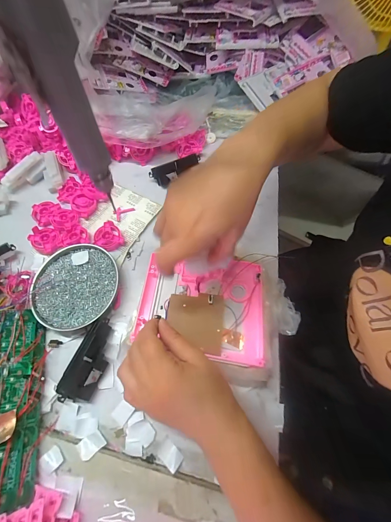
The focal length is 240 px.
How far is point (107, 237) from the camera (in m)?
0.424
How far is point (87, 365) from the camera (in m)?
0.316
